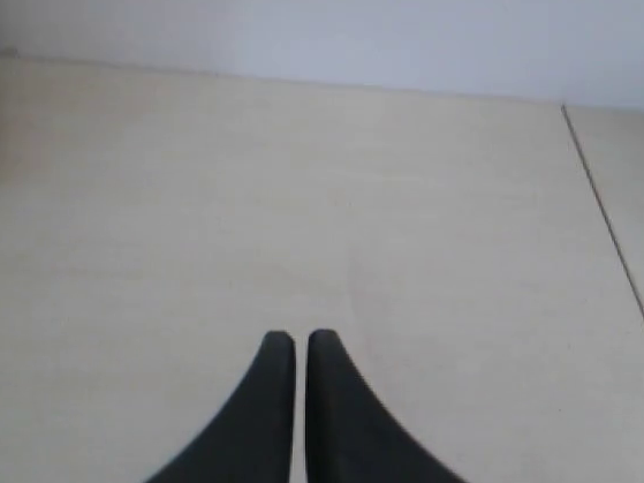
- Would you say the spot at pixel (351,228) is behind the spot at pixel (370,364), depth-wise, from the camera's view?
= yes
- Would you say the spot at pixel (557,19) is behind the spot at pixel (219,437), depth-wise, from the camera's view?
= yes
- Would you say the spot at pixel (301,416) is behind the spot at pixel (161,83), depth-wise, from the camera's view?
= no
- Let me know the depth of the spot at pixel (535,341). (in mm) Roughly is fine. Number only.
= 467
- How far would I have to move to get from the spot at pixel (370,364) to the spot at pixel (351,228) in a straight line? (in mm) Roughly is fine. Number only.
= 125
